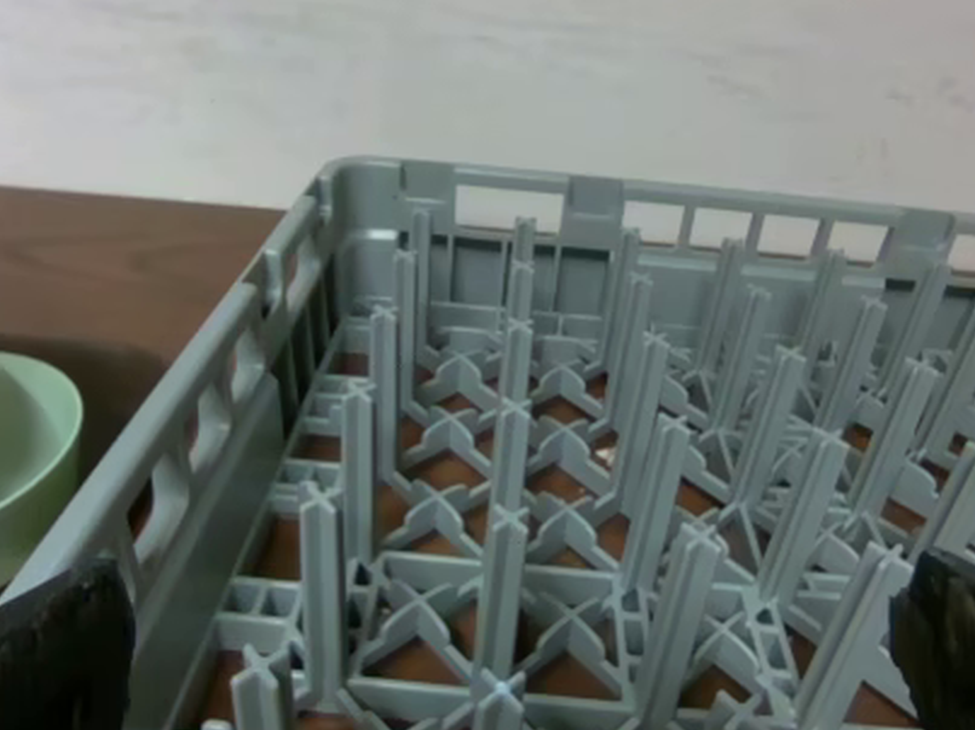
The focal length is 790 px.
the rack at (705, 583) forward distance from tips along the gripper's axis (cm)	11
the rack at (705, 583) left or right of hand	right
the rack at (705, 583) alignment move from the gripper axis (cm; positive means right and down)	6, 9
